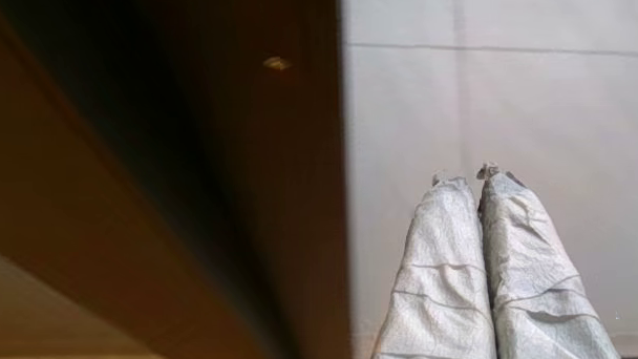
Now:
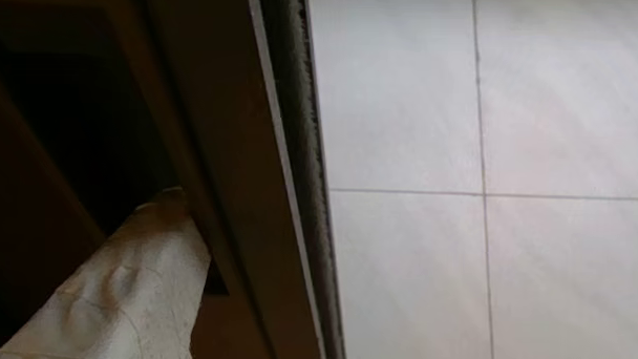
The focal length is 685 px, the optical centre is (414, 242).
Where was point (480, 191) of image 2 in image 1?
[456, 45]
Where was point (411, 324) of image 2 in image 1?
[392, 172]
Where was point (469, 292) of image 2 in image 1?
[446, 141]
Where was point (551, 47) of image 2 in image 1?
out of view
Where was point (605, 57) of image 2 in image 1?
out of view
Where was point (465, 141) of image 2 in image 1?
out of view
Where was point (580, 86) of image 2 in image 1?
out of view
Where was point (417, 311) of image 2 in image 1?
[396, 159]
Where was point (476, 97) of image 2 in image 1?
out of view
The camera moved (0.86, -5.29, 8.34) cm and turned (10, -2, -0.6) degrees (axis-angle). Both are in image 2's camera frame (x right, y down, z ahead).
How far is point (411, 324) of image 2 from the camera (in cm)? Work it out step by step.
Match in image 1: (392, 172)
Lens distortion: small
With the camera's turn undone = (392, 172) rotated by (-10, 2, 0.6) degrees = (416, 292)
Shift in y = 292 - 324 = -32 px
Pixels from centre = 292 - 242 = 50 px
Depth = (focal length * move down - pixels from centre * move ahead) / shift = (685 * (-5.29) - 50 * 8.34) / (-32) = (-3623.65 - 417) / (-32) = -4040.65 / (-32) = 126.3 cm
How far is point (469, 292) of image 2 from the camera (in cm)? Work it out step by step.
Match in image 1: (446, 141)
Lens distortion: small
With the camera's turn undone = (446, 141) rotated by (-10, 2, 0.6) degrees = (470, 262)
Shift in y = 262 - 292 = -30 px
Pixels from centre = 262 - 242 = 20 px
Depth = (focal length * move down - pixels from centre * move ahead) / shift = (685 * (-5.29) - 20 * 8.34) / (-30) = (-3623.65 - 166.8) / (-30) = -3790.45 / (-30) = 126.3 cm
